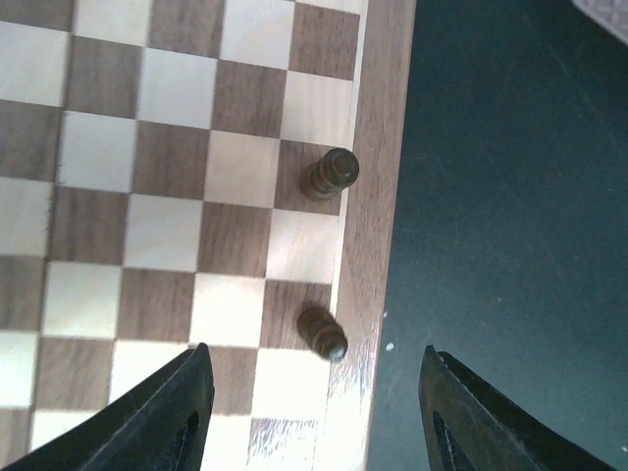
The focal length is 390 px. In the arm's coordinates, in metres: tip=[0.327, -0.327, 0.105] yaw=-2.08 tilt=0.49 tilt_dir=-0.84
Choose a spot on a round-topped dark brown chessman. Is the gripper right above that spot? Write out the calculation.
Round-topped dark brown chessman: at (319, 329)
Spot straight below the gripper: (289, 314)
Gap right in the image ≈ 0.008 m
Gap up in the image ≈ 0.000 m
Image right, in the arm's axes = (cos(yaw), sin(yaw)) = (cos(-2.08), sin(-2.08)) = (-0.487, -0.873)
Image up, in the arm's axes = (-sin(yaw), cos(yaw)) = (0.873, -0.487)
Move = gap right · image right + gap up · image up = 0.008 · (-0.487, -0.873) + 0.000 · (0.873, -0.487) = (-0.004, -0.007) m
Target = tip + move = (0.327, -0.327) + (-0.004, -0.007) = (0.323, -0.334) m
Length of the move = √((-0.004)² + (-0.007)²) = 0.008 m
Lined up (within 0.02 m)? 0.008 < 0.02, so yes
